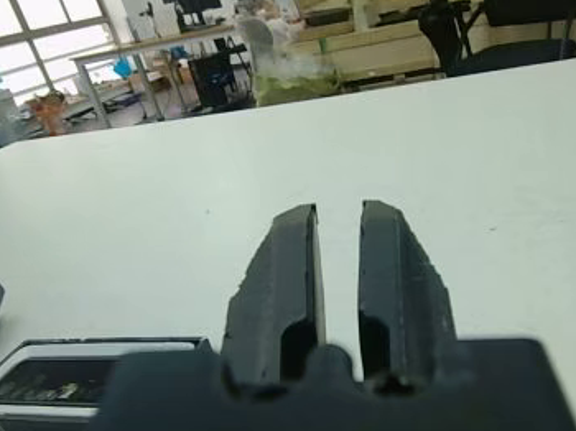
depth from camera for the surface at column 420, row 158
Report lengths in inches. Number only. 16.2
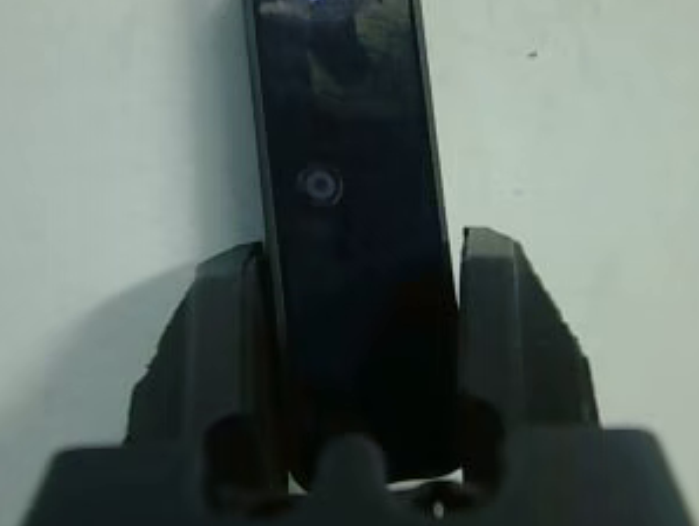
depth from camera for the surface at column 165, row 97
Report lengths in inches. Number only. 3.7
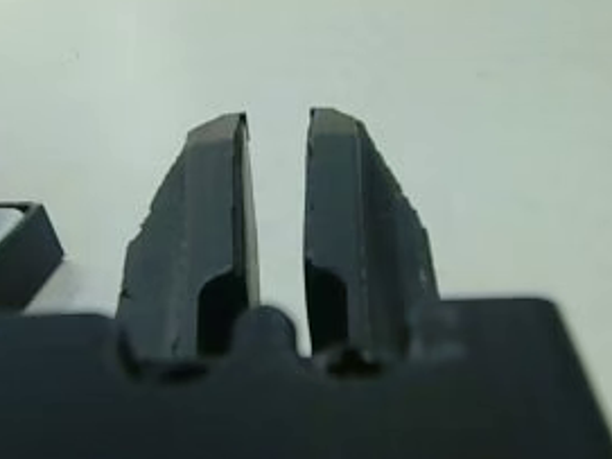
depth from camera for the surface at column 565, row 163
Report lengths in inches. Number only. 8.0
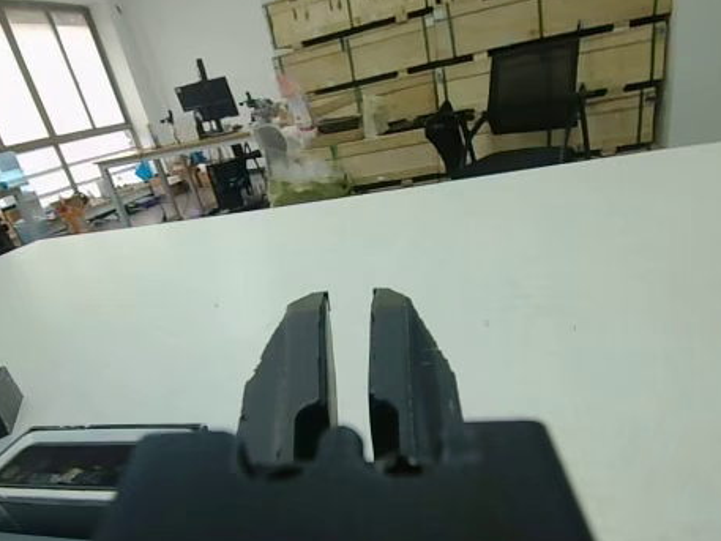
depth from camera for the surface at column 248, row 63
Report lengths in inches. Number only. 160.1
